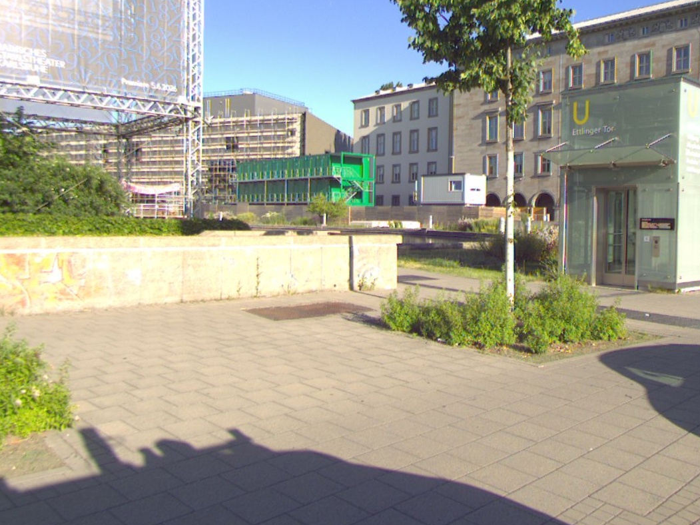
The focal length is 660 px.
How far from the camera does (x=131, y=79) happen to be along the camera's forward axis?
15.6 meters

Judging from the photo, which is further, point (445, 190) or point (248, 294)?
point (445, 190)

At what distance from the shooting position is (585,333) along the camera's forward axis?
757 centimetres

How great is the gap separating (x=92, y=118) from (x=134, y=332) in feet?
48.1

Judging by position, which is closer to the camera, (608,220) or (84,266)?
(84,266)

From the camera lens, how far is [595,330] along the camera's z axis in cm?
783

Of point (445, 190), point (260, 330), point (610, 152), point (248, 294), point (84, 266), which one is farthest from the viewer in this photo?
point (445, 190)

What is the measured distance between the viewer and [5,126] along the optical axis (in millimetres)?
16434

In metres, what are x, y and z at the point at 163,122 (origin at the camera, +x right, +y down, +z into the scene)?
(-4.96, -3.62, 17.85)

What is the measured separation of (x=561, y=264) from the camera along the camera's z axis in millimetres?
14905

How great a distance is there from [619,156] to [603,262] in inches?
93.1

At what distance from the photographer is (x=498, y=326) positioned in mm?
7220

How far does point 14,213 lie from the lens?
13.4 metres

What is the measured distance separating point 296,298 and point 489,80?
430 centimetres

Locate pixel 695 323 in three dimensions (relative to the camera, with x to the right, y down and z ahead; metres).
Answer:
(4.72, 0.80, 8.81)

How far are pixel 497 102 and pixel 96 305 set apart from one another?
68.4 metres

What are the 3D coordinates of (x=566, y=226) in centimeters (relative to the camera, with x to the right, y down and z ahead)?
(492, -79, 1472)

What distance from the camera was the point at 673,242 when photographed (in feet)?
42.6

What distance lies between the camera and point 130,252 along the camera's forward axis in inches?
361

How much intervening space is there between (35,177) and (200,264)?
24.9 ft

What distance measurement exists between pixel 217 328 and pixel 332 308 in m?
2.06

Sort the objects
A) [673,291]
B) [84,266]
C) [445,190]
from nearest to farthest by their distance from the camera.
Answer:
[84,266] < [673,291] < [445,190]
